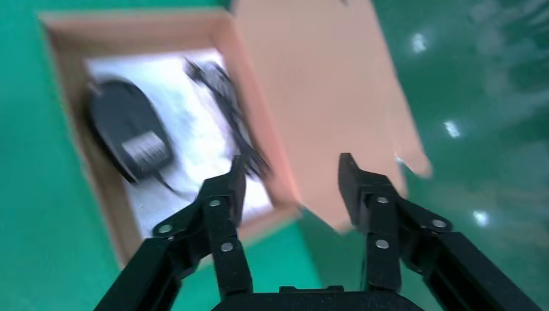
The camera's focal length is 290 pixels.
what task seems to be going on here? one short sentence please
the gripper seems to be packing or unpacking a box with a black wired device in it.
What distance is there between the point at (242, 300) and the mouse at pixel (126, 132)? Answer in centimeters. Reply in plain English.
Straight-line distance, the point at (242, 300) to the mouse at pixel (126, 132): 24.2cm.
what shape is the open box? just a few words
rectangular and shallow
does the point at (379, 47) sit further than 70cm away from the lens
no
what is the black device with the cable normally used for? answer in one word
pointing
